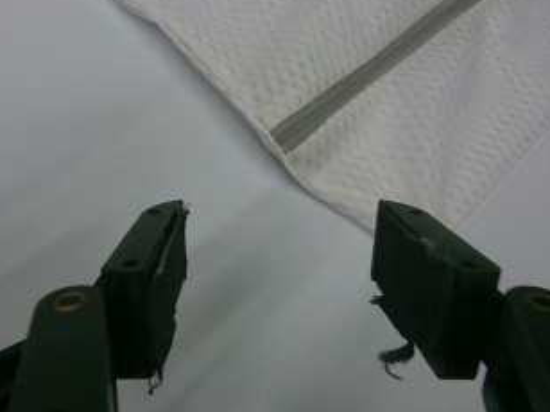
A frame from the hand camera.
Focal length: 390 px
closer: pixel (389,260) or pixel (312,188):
Pixel (389,260)
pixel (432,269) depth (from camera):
0.080 metres
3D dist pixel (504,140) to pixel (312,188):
0.108 metres
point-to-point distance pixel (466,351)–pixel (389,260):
0.026 metres
